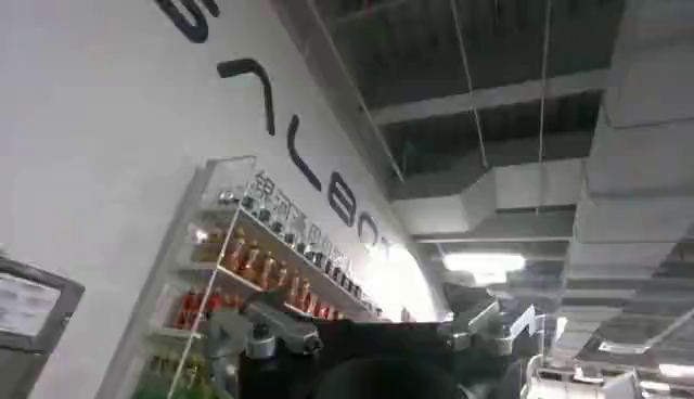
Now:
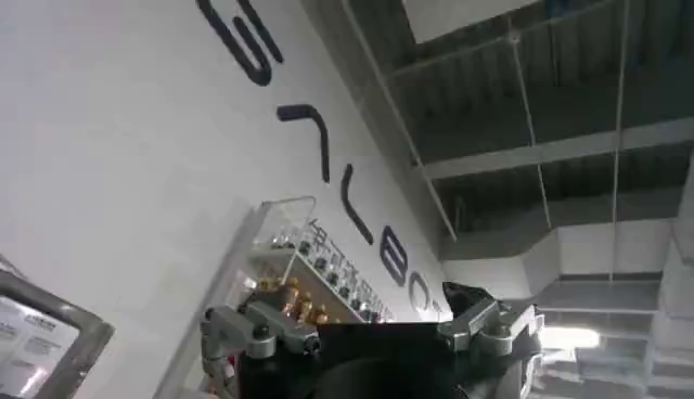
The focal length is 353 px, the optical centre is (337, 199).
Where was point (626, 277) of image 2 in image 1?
[549, 209]
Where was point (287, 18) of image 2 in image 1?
out of view
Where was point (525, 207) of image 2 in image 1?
[465, 149]
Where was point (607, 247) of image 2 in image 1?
[536, 181]
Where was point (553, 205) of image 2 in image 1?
[489, 147]
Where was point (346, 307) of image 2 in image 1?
[292, 251]
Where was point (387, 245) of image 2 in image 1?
[335, 190]
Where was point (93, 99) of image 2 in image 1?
out of view
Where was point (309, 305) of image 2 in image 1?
[256, 251]
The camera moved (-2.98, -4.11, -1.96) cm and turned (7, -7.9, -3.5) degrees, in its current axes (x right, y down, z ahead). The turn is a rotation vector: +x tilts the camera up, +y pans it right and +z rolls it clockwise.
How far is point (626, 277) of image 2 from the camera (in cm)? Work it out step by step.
Match in image 1: (549, 209)
Lens distortion: small
Corrected for the turn = (549, 209) rotated by (-7, 7.9, 3.5) degrees = (623, 272)
Disparity in y = 272 − 277 = -5 px, too small to triangulate
Depth by eye ≈ 188.5 cm
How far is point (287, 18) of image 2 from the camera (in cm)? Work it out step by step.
Match in image 1: out of view, so can't triangulate
Depth by eye ≈ 121.0 cm
